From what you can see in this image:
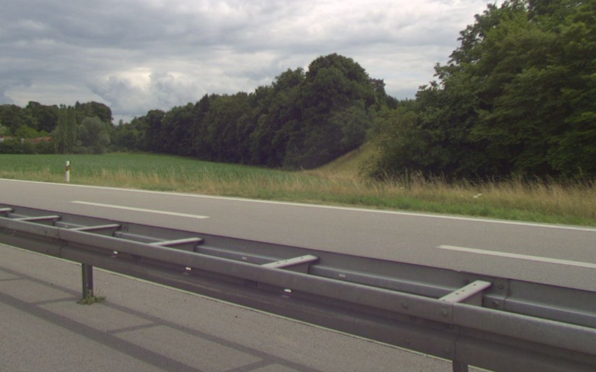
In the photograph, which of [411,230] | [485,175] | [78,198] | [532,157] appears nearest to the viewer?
[411,230]

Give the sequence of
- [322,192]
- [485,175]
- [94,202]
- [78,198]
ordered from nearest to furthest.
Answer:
1. [94,202]
2. [78,198]
3. [322,192]
4. [485,175]

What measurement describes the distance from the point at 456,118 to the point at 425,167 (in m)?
3.15

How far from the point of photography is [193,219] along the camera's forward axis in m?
12.8

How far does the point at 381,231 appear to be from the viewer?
1133 cm

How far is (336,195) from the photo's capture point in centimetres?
1992

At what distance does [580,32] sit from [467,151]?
8.16 m

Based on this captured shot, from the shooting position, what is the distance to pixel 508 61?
29.7 metres

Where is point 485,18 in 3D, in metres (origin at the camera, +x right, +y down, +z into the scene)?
(14.61, -12.84, 43.40)

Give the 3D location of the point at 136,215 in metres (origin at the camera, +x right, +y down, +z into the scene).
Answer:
(-4.11, 0.73, 13.76)

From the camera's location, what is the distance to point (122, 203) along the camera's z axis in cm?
1665

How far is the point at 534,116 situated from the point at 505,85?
11.5 ft

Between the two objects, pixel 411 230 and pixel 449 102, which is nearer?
pixel 411 230

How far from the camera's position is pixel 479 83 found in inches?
1258

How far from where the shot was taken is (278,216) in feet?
45.1

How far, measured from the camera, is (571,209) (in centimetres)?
1758

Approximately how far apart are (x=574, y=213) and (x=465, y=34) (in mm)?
29044

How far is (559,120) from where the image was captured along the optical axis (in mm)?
28208

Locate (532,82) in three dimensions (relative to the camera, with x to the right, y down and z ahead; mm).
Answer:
(11387, -4982, 27600)

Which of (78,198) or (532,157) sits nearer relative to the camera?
(78,198)

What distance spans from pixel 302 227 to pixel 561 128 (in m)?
22.2

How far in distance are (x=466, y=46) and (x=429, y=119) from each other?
45.6 feet

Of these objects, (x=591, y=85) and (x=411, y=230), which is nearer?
(x=411, y=230)
